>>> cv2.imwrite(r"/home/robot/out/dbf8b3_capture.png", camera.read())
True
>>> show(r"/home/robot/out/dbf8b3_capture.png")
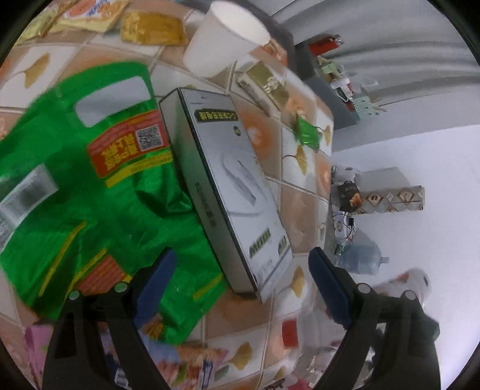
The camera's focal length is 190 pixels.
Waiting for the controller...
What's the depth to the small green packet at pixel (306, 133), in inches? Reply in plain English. The small green packet at pixel (306, 133) sits 10.8 inches from the camera.
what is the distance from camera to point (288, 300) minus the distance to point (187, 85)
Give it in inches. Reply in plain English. Compared with point (187, 85), point (288, 300) is farther from the lens by 2.9 inches.
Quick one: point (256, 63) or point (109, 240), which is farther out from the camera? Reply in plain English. Comparing point (109, 240) with point (256, 63), the object at greater depth is point (256, 63).
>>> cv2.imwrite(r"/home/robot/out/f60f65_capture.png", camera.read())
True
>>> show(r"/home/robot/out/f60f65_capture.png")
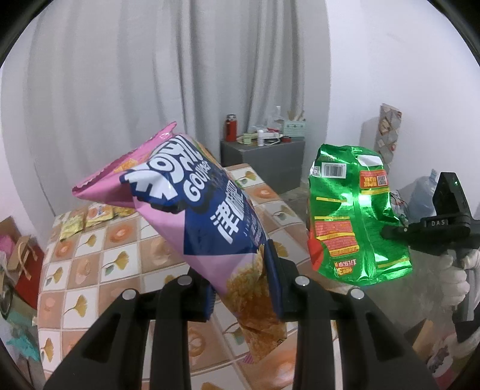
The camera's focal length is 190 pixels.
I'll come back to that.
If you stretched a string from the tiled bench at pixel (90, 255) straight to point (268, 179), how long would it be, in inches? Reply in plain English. The distance separating the tiled bench at pixel (90, 255) and point (268, 179) is roughly 43.9 inches.
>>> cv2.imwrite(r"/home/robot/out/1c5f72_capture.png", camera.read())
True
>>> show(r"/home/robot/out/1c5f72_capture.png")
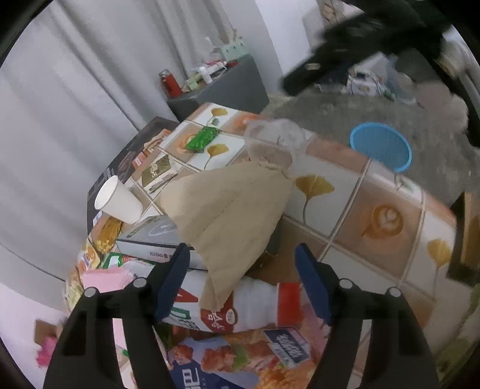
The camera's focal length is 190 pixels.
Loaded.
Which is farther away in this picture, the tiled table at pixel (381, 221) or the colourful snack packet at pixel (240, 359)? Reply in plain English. Out of the tiled table at pixel (381, 221) and the colourful snack packet at pixel (240, 359), the one further from the camera is the tiled table.
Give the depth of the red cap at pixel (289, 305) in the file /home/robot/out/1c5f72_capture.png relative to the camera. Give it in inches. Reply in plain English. The distance between the camera and the red cap at pixel (289, 305) in the file /home/robot/out/1c5f72_capture.png comes out to 4.9 inches.
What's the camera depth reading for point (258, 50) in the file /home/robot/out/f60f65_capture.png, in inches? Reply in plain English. The z-distance from the camera to point (258, 50) in the file /home/robot/out/f60f65_capture.png is 40.1 inches.
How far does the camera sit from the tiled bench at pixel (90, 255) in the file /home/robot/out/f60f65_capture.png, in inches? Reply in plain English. The distance from the camera to the tiled bench at pixel (90, 255) in the file /home/robot/out/f60f65_capture.png is 11.6 inches.
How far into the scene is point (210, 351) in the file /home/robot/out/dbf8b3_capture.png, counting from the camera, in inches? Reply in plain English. From the lens, point (210, 351) in the file /home/robot/out/dbf8b3_capture.png is about 5.7 inches away.
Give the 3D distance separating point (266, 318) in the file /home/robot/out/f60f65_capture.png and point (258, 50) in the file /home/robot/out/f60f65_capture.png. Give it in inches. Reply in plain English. The distance from point (266, 318) in the file /home/robot/out/f60f65_capture.png to point (258, 50) in the file /home/robot/out/f60f65_capture.png is 59.7 inches.
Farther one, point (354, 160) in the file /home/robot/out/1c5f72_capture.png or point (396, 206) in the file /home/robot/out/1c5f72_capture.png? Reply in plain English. Between point (396, 206) in the file /home/robot/out/1c5f72_capture.png and point (354, 160) in the file /home/robot/out/1c5f72_capture.png, the one that lies farther from the camera is point (354, 160) in the file /home/robot/out/1c5f72_capture.png.
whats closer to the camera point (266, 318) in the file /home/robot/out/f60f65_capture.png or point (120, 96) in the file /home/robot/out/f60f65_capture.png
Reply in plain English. Of point (266, 318) in the file /home/robot/out/f60f65_capture.png and point (120, 96) in the file /home/robot/out/f60f65_capture.png, nearest the camera position is point (266, 318) in the file /home/robot/out/f60f65_capture.png.
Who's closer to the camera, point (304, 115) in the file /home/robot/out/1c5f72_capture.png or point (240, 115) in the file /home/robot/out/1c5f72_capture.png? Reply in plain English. Looking at point (304, 115) in the file /home/robot/out/1c5f72_capture.png and point (240, 115) in the file /home/robot/out/1c5f72_capture.png, what sits nearer the lens is point (240, 115) in the file /home/robot/out/1c5f72_capture.png.
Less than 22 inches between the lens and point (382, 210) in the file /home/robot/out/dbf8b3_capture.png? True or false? false
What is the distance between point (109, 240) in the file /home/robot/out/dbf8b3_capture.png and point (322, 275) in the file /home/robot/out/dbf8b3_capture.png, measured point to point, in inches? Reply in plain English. The straight-line distance between point (109, 240) in the file /home/robot/out/dbf8b3_capture.png and point (322, 275) in the file /home/robot/out/dbf8b3_capture.png is 5.6 inches.
